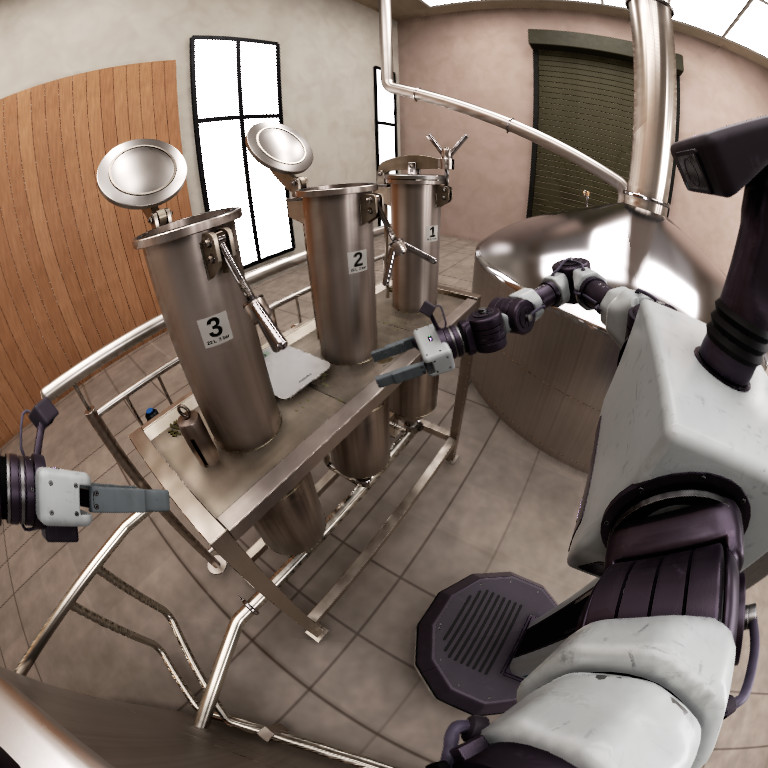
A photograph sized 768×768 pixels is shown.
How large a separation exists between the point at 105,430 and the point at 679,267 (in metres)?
2.407

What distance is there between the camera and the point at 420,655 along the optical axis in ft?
2.624

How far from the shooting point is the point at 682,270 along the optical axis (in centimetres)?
111.2

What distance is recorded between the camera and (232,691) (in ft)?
2.518

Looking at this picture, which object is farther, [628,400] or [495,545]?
[495,545]

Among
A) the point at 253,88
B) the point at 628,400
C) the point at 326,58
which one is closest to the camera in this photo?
the point at 628,400

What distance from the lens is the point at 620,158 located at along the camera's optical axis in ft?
10.680

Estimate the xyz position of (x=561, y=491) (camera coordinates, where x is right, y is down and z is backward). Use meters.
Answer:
(0.922, 0.559, -1.487)

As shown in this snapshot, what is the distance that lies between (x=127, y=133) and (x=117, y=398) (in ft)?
10.340

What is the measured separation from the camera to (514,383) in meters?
1.735

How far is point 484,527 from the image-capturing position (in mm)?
1375

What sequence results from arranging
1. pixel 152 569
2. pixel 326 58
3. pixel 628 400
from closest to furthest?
1. pixel 628 400
2. pixel 152 569
3. pixel 326 58

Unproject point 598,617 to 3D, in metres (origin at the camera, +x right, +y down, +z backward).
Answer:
(0.120, 0.130, -0.124)

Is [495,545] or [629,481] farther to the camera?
[495,545]

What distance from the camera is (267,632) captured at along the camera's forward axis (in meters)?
0.994

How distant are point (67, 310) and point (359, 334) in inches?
126.36

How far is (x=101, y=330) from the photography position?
2.420 meters

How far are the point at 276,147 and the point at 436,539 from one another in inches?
60.45

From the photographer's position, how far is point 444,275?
13.048 feet

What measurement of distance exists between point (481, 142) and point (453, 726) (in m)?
6.278

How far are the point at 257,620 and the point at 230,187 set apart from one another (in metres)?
4.023

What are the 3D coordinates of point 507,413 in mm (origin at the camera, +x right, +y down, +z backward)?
(732, 175, -1862)

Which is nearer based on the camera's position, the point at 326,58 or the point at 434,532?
the point at 434,532
